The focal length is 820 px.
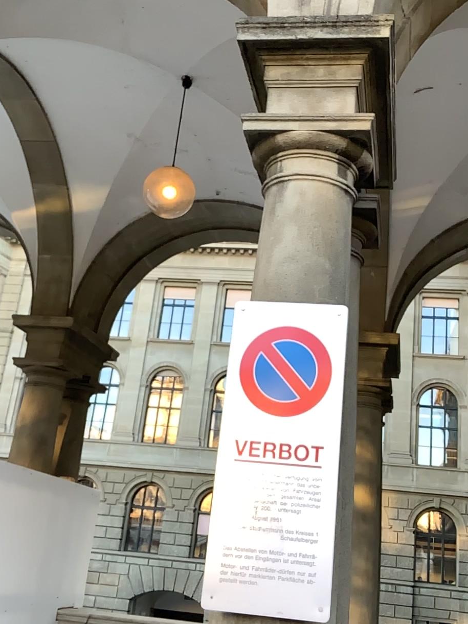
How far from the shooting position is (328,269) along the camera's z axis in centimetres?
299

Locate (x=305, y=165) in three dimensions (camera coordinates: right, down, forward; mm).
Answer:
(270, -555, 3077)

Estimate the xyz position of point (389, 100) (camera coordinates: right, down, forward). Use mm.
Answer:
(701, -952, 3622)

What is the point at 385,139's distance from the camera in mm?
3613

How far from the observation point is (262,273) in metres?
3.06

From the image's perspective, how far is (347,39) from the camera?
3.13 meters

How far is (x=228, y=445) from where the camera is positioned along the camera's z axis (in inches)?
107

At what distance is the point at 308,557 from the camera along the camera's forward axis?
2576 millimetres

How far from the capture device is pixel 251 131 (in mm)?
3154

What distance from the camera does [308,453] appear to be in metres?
2.67

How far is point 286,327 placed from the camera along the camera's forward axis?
2.81 metres

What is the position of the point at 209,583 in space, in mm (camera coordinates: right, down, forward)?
(-76, 852, 2624)

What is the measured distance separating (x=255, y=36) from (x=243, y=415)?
4.97 ft
